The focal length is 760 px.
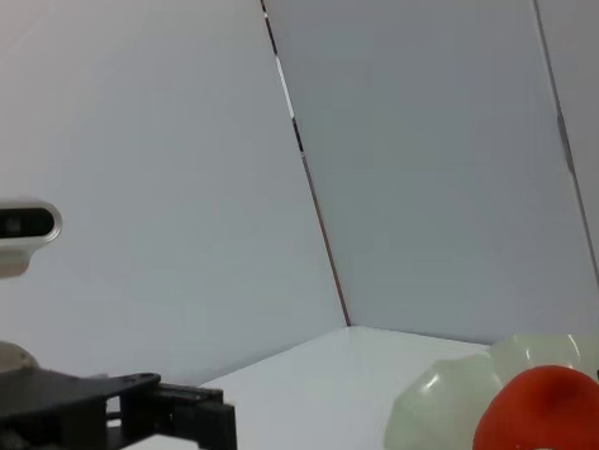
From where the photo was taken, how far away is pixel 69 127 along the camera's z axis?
0.840m

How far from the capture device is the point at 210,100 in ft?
2.978

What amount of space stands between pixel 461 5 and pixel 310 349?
443 mm

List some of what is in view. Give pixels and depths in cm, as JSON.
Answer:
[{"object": "fruit plate", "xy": [445, 411], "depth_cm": 53.1}, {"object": "orange", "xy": [540, 416], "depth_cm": 43.3}]

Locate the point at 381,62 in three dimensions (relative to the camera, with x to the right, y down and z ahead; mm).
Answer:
(83, -164, 780)

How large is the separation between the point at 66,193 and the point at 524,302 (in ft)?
1.612

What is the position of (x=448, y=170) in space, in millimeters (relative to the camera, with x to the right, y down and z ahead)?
(144, -53, 741)

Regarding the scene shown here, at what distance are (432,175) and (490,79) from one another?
0.129 m

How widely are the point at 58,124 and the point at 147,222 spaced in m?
0.142

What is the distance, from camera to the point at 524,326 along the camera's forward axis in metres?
0.714

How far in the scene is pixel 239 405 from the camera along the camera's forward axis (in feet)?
2.563

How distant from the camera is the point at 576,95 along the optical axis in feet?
1.949

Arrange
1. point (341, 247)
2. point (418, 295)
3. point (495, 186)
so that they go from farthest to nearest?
point (341, 247)
point (418, 295)
point (495, 186)

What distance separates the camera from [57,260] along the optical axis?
0.837 meters

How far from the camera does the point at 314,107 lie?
908 mm

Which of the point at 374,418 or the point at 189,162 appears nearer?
the point at 374,418

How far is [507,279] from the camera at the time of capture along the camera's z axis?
71.6cm
